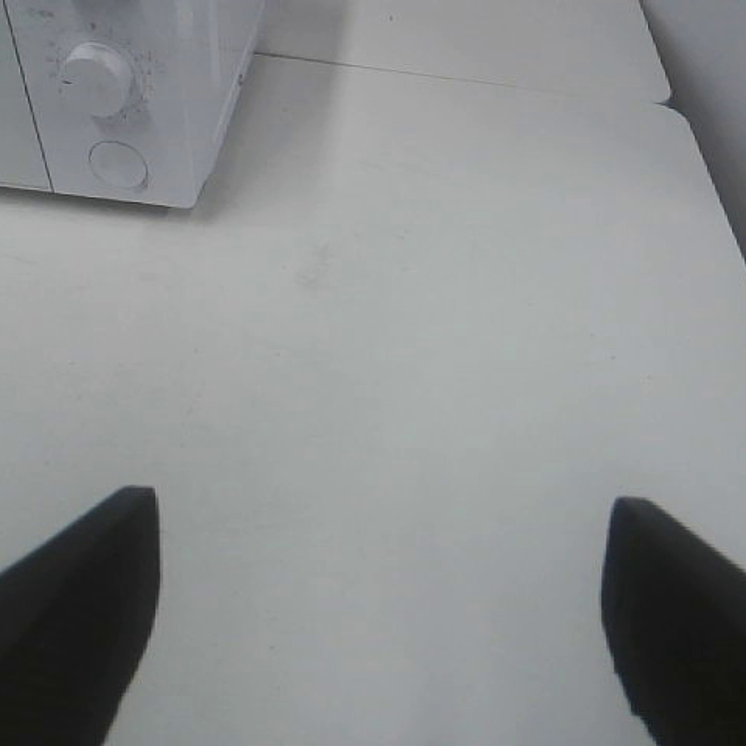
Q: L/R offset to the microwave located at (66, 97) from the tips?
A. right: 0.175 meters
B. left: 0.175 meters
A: B
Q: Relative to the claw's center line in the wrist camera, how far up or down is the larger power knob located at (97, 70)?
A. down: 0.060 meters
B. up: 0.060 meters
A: B
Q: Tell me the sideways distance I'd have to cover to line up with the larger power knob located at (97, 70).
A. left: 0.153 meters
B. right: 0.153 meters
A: A
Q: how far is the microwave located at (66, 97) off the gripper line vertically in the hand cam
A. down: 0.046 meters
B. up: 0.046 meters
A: B
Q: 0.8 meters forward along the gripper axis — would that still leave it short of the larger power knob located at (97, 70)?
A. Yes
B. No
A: B
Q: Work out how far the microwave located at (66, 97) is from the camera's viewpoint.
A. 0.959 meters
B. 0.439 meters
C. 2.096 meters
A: B
